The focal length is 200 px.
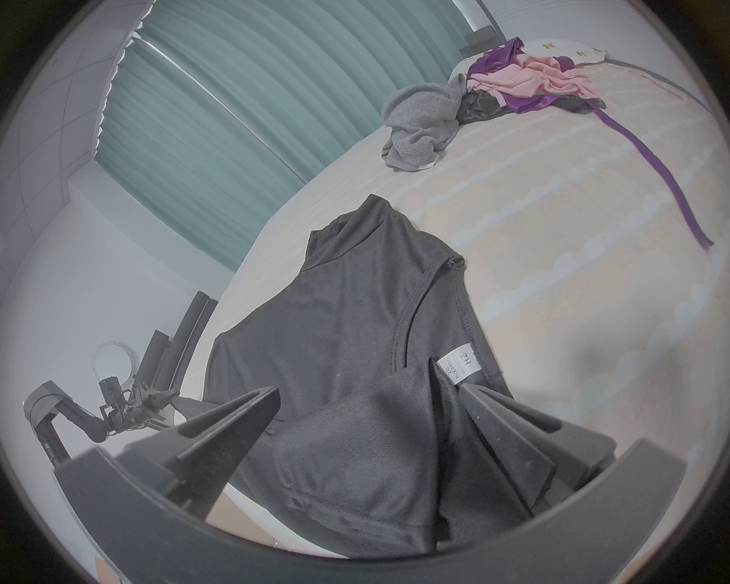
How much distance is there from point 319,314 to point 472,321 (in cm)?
16.7

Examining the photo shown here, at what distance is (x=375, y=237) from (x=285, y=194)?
176.0 centimetres

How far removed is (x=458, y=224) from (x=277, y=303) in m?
0.306

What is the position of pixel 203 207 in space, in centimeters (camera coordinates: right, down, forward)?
(-171.4, -90.1, 163.8)

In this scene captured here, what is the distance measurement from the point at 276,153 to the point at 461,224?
174.7 centimetres

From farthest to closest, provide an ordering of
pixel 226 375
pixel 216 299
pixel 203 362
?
1. pixel 216 299
2. pixel 203 362
3. pixel 226 375

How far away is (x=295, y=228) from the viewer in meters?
0.605

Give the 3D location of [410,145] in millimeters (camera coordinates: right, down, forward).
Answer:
(71, -229, 260)

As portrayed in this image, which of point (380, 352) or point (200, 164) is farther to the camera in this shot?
point (200, 164)

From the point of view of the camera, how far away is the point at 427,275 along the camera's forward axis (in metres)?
0.152

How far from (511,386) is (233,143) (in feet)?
6.762

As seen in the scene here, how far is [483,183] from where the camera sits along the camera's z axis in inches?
7.27

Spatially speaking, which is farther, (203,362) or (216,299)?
(216,299)

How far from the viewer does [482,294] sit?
12.9 cm

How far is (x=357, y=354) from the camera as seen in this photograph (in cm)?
16.4

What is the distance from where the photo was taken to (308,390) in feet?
0.572

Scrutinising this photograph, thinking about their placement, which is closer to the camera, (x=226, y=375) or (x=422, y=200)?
(x=422, y=200)

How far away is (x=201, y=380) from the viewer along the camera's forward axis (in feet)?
1.545

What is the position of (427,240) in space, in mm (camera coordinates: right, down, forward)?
(57, -47, 169)

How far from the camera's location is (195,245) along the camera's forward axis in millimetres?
2032

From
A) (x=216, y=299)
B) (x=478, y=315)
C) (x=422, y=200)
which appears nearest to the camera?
(x=478, y=315)

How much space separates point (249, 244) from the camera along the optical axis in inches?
82.22

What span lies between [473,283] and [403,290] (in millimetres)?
58
